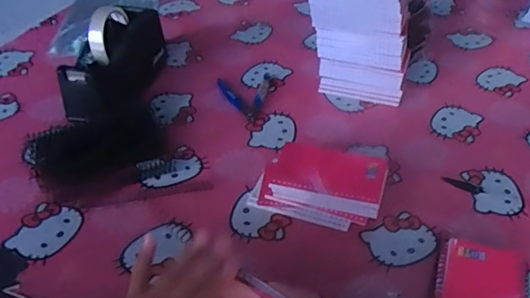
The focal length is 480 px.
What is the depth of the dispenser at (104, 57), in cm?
72.9
